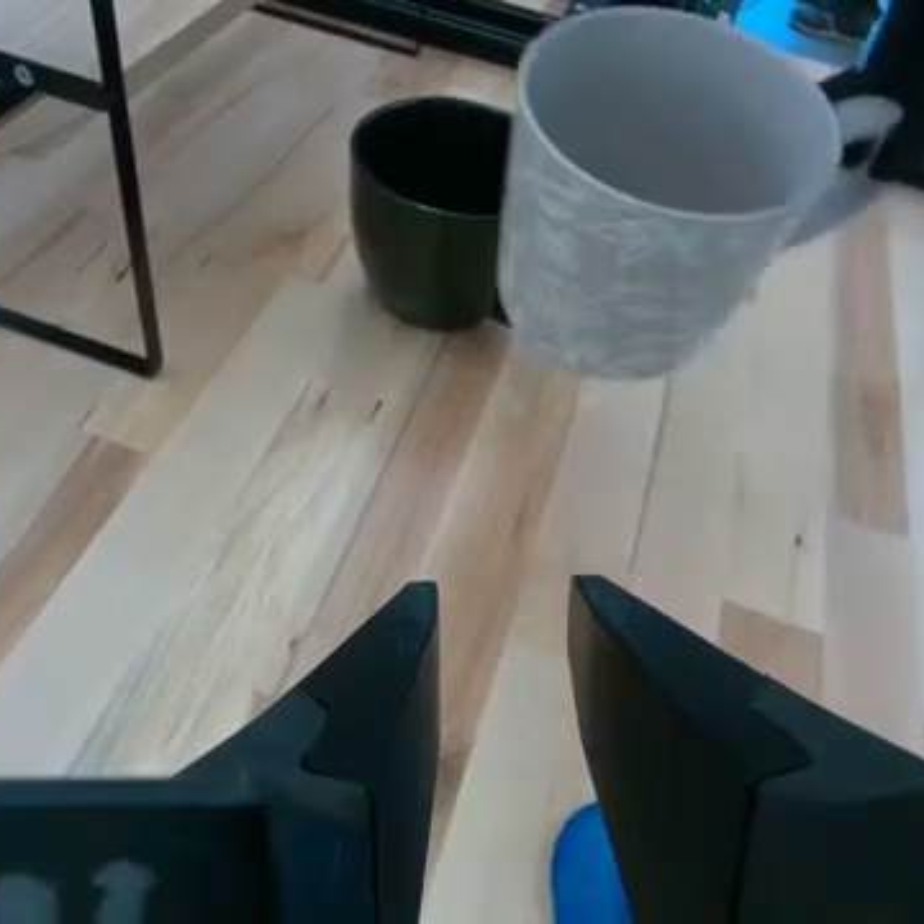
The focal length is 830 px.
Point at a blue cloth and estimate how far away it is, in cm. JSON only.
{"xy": [578, 876], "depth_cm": 28.6}
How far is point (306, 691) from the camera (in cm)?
7.4
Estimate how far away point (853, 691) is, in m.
0.353
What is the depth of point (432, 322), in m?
0.451
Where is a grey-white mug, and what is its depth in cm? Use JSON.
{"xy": [681, 139], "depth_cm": 30.7}
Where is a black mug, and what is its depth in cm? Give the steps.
Pixel: (429, 142)
Endpoints: (431, 98), (431, 327)
Size in pixels = 327 - 98 = 229 px
True size ≈ 12.2 cm
Depth = focal length * true size / size in pixels = 830 * 12.2 / 229 = 44.2 cm
